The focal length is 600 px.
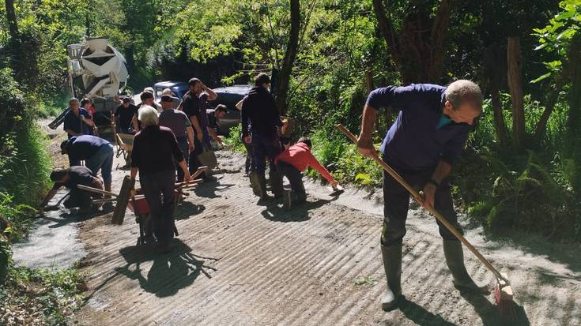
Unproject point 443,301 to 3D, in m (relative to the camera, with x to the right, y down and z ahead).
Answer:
(1.32, 1.20, 5.21)

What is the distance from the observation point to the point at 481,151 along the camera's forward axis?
754cm

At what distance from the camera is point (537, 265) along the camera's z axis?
568cm

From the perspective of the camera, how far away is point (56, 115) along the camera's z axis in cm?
3097

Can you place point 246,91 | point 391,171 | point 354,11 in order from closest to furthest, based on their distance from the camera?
point 391,171 < point 354,11 < point 246,91

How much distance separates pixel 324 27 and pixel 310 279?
33.7 feet

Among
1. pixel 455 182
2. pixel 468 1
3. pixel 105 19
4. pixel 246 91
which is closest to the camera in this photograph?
pixel 455 182

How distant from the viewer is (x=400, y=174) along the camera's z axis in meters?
5.10

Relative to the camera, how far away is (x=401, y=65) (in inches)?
370

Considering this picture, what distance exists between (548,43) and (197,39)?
12794 mm

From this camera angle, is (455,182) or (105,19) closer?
(455,182)

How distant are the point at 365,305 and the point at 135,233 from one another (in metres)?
4.13

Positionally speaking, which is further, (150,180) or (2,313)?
(150,180)

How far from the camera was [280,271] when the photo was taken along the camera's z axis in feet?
21.0

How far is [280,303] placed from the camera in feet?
18.5

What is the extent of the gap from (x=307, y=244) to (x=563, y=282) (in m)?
2.89

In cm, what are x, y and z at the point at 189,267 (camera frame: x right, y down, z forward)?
(-115, 118, 682)

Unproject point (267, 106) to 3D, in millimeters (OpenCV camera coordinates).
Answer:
(-337, -837, 8836)

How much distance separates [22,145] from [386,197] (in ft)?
27.9

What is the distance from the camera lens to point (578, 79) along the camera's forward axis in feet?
22.5

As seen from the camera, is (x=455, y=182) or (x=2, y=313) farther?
(x=455, y=182)

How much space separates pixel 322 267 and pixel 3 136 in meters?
6.97

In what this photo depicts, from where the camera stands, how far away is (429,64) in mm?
9289
